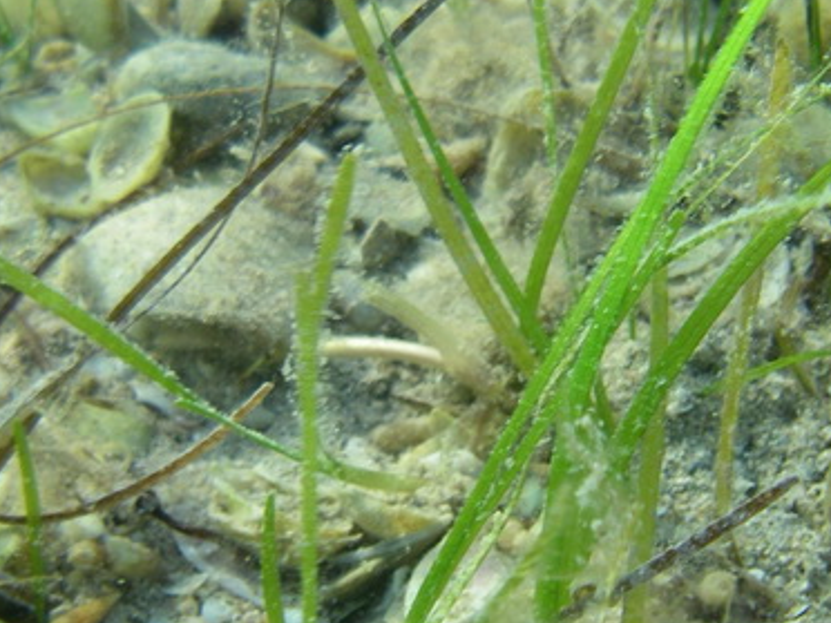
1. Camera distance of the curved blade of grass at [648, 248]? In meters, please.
0.113 meters.
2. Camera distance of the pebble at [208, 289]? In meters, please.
0.151 meters.
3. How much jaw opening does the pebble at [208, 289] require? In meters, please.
0.024 meters.
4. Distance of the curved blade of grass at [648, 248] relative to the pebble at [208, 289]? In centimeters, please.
5.7 centimeters.
